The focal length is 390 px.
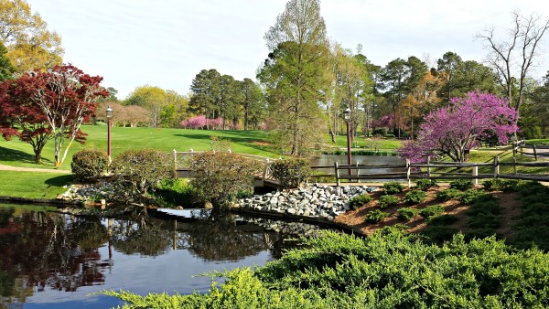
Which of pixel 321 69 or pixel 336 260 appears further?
pixel 321 69

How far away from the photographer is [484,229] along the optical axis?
11938 mm

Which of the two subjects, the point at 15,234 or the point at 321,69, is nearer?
the point at 15,234

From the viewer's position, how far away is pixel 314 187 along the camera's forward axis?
1991cm

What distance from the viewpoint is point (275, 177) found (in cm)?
2080

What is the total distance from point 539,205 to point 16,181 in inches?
1032

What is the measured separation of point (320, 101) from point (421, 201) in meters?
32.2

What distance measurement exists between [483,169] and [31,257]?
25597mm

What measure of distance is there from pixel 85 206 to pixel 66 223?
4682 mm

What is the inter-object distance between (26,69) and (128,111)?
2880 cm

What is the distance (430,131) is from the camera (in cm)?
2295

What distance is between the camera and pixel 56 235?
14539 millimetres

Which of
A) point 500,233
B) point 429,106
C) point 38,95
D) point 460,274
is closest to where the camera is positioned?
point 460,274

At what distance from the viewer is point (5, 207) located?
779 inches

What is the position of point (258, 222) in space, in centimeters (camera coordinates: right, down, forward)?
(-71, 304, 1756)

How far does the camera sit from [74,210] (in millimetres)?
19875

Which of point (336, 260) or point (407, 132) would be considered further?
point (407, 132)

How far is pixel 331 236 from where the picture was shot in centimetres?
734

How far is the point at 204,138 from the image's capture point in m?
52.6

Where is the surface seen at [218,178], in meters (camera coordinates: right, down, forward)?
(-2.67, 1.15, 18.69)

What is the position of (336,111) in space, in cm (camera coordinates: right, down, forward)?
(853, -601, 5438)

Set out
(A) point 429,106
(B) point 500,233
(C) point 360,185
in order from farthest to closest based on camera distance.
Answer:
1. (A) point 429,106
2. (C) point 360,185
3. (B) point 500,233

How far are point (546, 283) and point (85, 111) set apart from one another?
1215 inches
